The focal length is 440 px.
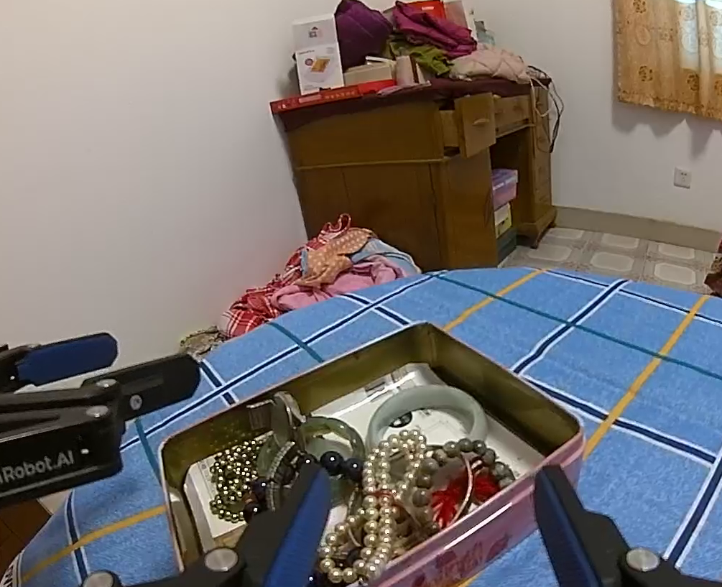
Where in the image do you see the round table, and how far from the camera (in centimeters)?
[691,447], 19.1 centimeters

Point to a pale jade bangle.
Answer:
(429, 414)

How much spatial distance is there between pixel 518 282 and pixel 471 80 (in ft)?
3.51

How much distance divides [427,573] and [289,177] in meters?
1.46

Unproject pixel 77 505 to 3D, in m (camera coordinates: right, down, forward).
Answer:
(-0.211, 0.137, 0.241)

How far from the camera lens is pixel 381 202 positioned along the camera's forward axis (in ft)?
4.38

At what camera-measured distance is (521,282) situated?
1.318 ft

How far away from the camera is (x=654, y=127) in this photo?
1.63 metres

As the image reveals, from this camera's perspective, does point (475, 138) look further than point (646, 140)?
No

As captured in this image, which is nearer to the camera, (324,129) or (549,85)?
(324,129)

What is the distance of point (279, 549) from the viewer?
7.6 centimetres

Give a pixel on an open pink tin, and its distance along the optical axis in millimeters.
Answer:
(440, 580), 158 millimeters

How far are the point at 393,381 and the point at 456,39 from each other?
5.073 feet

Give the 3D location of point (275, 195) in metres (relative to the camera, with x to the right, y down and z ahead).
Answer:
(-0.294, -0.335, 1.460)

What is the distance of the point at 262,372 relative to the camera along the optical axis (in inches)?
13.76

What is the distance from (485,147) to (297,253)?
26.67 inches

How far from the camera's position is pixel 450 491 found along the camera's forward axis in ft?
0.69

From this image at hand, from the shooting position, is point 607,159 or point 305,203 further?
point 607,159

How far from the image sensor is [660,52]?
1405mm

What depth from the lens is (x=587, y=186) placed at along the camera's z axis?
6.569 feet
